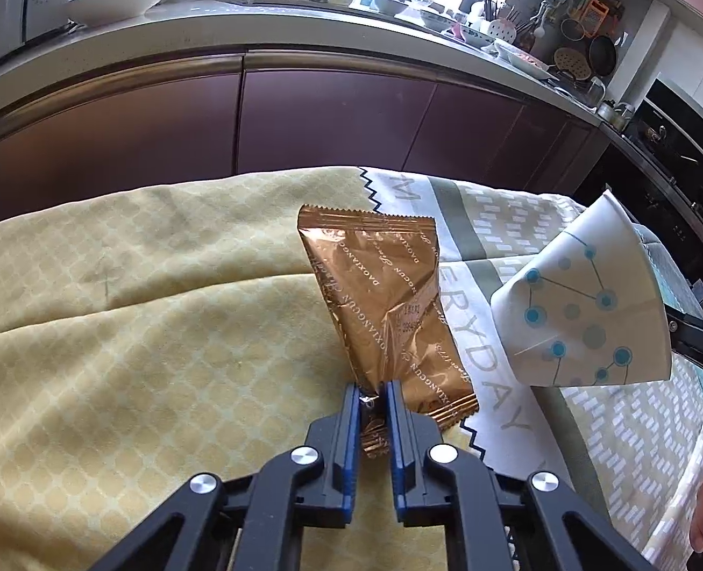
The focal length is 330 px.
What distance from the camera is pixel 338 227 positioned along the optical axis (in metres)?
0.133

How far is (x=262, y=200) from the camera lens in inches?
6.73

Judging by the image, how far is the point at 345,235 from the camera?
132mm

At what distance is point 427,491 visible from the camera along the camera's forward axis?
6.4 centimetres

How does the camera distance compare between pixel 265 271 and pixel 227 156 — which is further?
pixel 227 156

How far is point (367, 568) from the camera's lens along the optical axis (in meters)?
0.082

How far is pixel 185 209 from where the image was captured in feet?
0.515

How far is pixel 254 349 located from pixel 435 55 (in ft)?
1.739

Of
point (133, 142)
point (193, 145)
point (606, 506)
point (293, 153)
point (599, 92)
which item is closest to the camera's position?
point (606, 506)

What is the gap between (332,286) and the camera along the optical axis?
12.1 cm

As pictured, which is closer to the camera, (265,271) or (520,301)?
(520,301)

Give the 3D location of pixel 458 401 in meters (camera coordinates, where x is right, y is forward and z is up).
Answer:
(0.043, 0.122, -0.046)

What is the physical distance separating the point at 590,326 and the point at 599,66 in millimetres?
1886

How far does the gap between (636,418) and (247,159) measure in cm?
50.9

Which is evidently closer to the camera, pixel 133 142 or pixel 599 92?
pixel 133 142

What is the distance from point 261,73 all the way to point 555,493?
44.2 centimetres

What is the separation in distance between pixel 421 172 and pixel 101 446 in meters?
0.692

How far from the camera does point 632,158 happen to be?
878 millimetres

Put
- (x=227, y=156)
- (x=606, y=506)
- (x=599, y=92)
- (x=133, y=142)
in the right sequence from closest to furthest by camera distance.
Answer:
(x=606, y=506), (x=133, y=142), (x=227, y=156), (x=599, y=92)

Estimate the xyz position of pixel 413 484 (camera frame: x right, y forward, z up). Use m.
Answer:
(0.014, 0.066, -0.046)

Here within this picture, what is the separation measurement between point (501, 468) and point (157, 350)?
149mm

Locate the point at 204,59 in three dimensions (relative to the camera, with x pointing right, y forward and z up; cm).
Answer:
(-16.7, 27.9, 25.3)

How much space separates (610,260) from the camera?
0.093 meters
